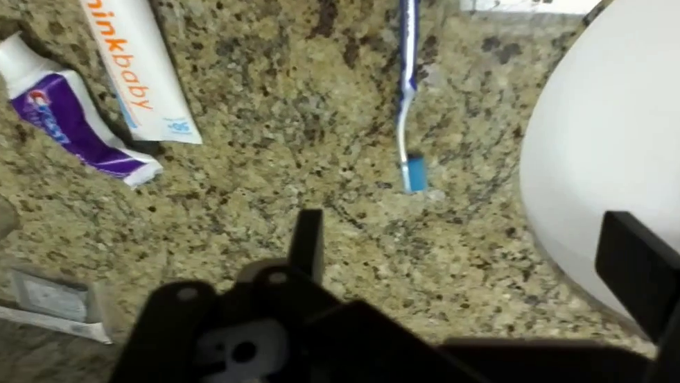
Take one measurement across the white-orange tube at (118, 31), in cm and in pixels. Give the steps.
Real span: about 3.8 cm
Edges: (96, 40), (154, 17)
Apparent span = sqrt((154 - 96)^2 + (40 - 17)^2) = 62 px
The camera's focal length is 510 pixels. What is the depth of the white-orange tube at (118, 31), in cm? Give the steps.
Depth = focal length * real span / apparent span = 510 * 3.8 / 62 = 31.3 cm
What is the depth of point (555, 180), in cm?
34.4
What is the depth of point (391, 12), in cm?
28.0
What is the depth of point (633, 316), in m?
0.140
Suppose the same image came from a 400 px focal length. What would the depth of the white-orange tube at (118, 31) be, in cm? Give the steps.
Depth = focal length * real span / apparent span = 400 * 3.8 / 62 = 24.5 cm
